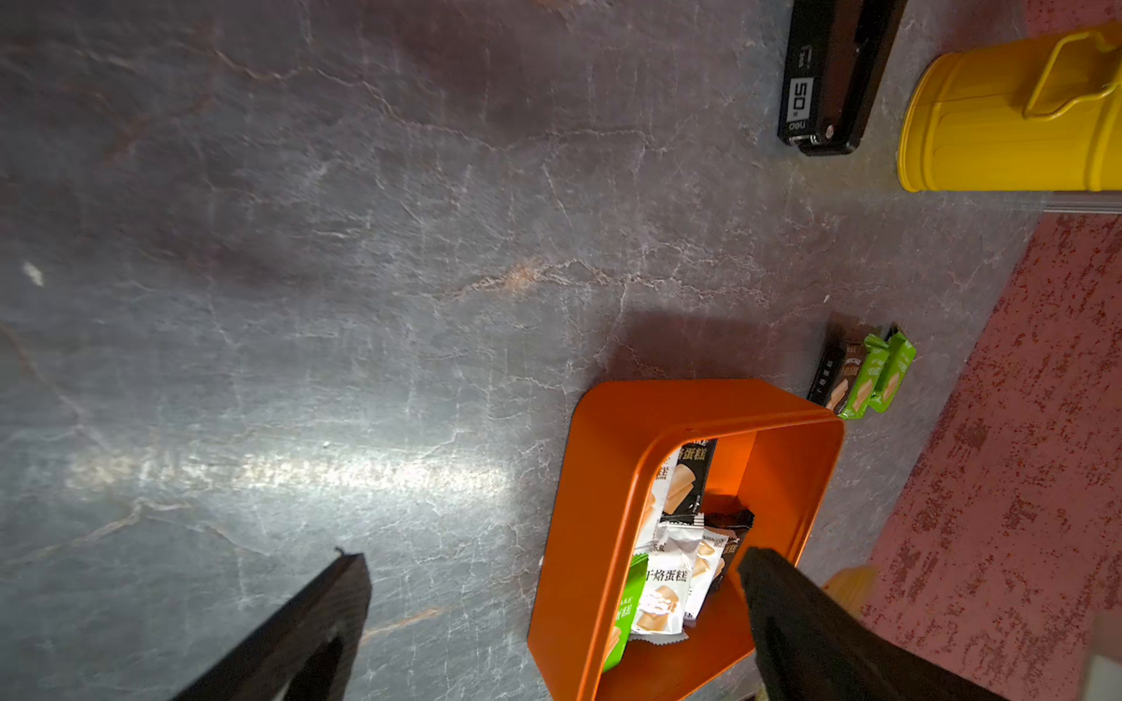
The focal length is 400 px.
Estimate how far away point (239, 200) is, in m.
0.121
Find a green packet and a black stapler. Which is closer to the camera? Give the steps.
Green packet: at (633, 607), depth: about 24.2 cm
Black stapler: at (843, 33), depth: about 19.9 cm
Depths: 19.9 < 24.2
Answer: black stapler
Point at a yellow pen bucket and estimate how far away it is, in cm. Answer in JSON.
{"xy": [1014, 110], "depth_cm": 24.5}
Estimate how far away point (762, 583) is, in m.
0.088
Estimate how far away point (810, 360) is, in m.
0.332
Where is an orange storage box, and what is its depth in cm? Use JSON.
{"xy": [789, 490], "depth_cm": 29.8}
